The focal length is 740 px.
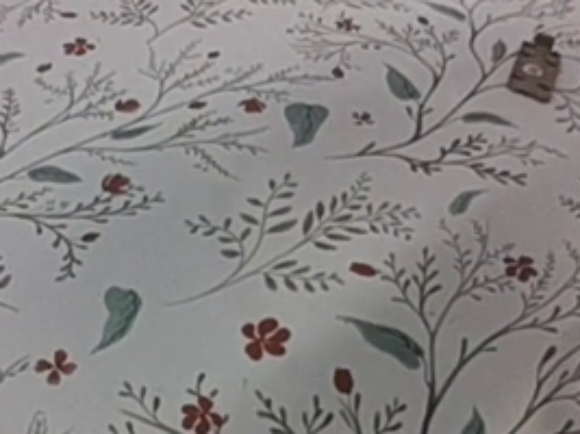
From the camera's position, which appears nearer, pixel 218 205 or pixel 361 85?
pixel 218 205

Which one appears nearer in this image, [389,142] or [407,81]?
[389,142]

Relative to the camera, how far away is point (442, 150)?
1.057 feet

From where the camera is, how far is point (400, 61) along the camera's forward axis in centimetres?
37.5

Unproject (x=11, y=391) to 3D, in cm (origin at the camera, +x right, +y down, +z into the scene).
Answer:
(-8.7, 5.3, 21.5)

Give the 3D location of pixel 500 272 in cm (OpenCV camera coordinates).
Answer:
(7.9, 2.0, 27.2)

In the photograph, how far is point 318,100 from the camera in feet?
1.11

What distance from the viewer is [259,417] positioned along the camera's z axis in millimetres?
217

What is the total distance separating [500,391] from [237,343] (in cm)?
8.8

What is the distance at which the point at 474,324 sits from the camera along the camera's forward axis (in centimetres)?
25.2

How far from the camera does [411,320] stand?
250 millimetres

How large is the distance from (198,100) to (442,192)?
11.5 centimetres

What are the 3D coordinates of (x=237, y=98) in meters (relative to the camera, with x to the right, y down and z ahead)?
(-0.023, -0.054, 0.336)

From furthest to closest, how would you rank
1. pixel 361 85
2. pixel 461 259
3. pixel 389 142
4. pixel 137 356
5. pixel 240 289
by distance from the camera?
pixel 361 85
pixel 389 142
pixel 461 259
pixel 240 289
pixel 137 356

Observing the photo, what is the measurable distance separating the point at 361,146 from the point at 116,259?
0.12 metres

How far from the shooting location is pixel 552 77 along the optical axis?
0.38 meters

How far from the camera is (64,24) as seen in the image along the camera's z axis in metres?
0.38

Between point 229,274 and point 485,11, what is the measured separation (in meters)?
0.27

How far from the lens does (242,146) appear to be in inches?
12.19

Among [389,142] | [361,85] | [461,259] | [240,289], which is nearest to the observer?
[240,289]

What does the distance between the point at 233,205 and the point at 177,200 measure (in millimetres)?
22

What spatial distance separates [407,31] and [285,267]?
0.19 meters
